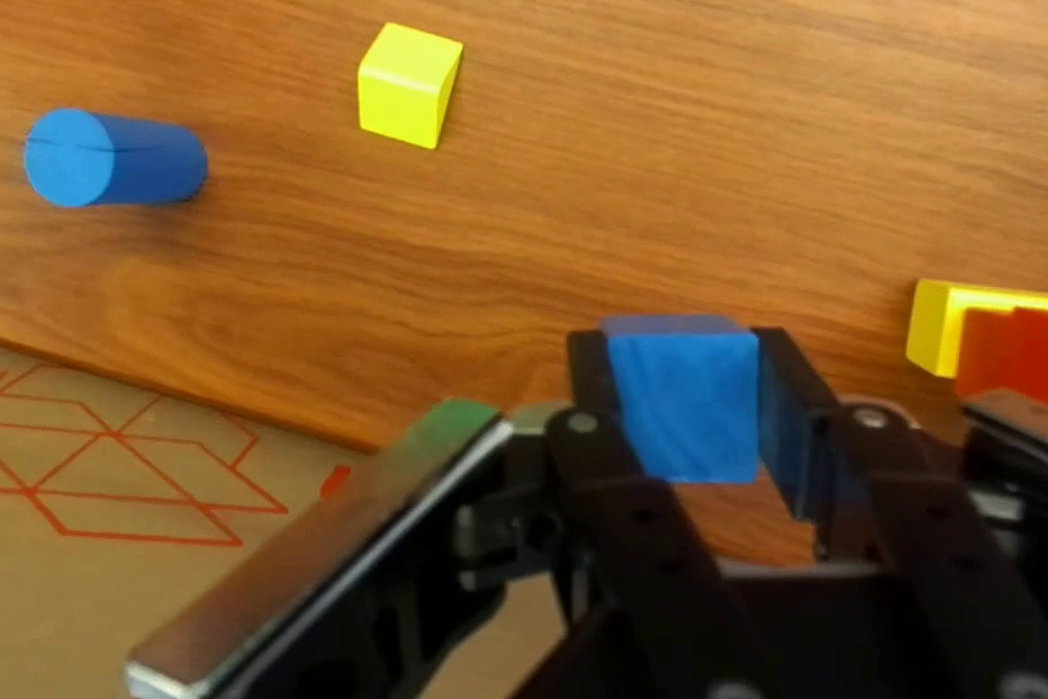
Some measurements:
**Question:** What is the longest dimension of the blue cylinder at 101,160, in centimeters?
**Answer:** Around 6.1 centimeters.

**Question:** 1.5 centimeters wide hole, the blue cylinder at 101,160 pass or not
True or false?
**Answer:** False.

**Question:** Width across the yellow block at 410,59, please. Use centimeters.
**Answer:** Around 3.2 centimeters.

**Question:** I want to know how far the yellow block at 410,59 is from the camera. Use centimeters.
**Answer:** Around 28.6 centimeters.

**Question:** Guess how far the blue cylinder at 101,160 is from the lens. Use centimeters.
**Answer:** Around 25.1 centimeters.

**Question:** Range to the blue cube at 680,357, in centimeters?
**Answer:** Around 16.4 centimeters.

